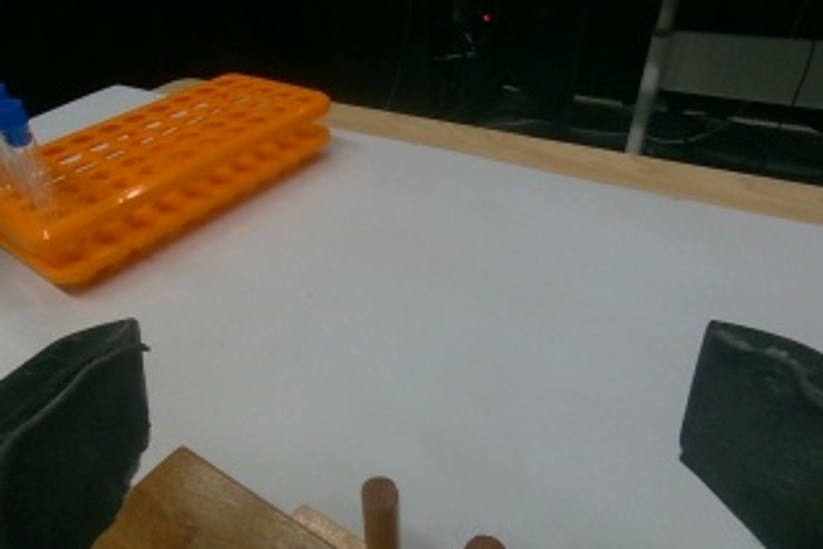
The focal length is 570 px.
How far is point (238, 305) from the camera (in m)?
0.32
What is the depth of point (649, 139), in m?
1.73
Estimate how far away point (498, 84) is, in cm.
205.0
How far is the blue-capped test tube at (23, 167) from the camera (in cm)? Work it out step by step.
Physical span ≈ 5.6 cm
Edge pixels: (1, 99), (36, 205)
Apparent span = √((36 - 1)² + (205 - 99)²) = 112 px
Distance = focal length × physical span / apparent span = 570 × 5.6 / 112 = 28.5 cm
